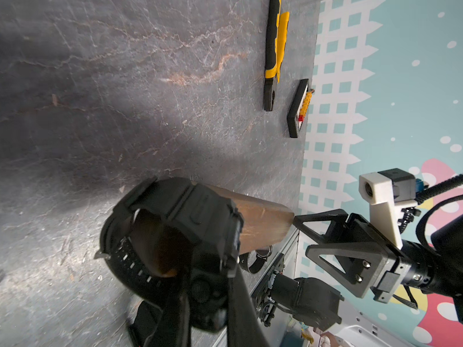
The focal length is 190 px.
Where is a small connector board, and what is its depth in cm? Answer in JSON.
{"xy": [302, 98], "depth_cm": 49.1}
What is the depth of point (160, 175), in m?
0.188
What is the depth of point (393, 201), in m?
0.237
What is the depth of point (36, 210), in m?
0.117
